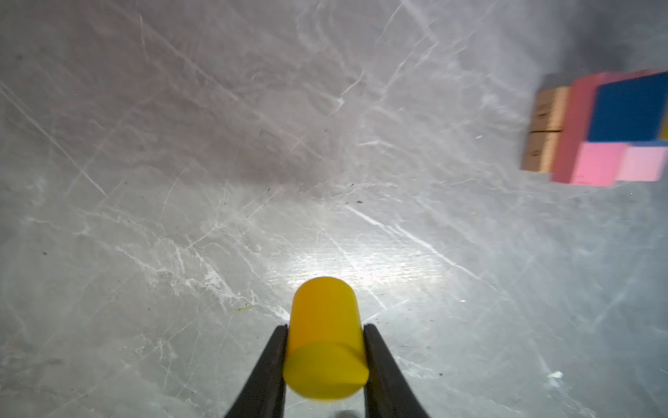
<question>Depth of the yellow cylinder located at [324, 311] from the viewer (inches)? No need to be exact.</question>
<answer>About 3in.</answer>
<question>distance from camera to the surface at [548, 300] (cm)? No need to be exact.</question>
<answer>Approximately 20cm.</answer>
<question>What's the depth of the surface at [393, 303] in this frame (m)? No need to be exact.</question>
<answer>Approximately 0.19m.</answer>
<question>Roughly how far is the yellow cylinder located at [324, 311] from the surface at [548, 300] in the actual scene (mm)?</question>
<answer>Looks like 225mm.</answer>
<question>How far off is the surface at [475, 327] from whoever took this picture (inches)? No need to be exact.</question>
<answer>About 8in.</answer>
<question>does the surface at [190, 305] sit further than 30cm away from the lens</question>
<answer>no</answer>
